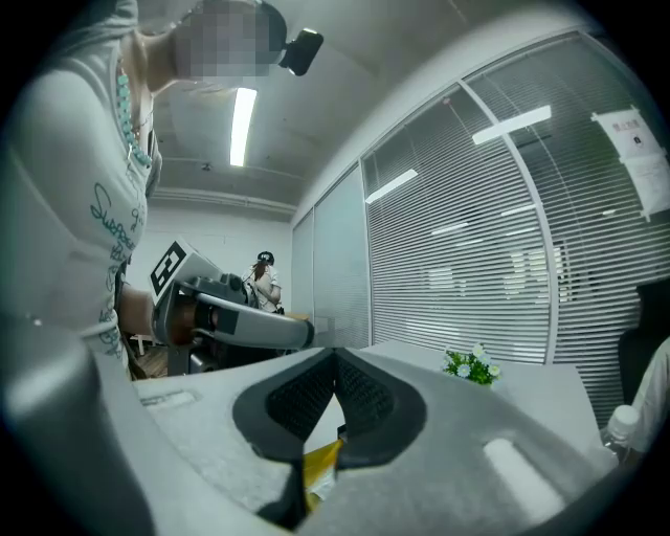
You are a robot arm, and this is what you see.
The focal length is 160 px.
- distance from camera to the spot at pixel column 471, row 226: 0.658 meters
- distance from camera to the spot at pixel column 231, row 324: 0.106 meters
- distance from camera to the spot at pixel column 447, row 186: 0.760 meters
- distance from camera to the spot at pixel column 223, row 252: 2.872 meters
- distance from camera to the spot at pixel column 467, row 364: 0.313 meters
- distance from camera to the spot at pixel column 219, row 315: 0.106 meters
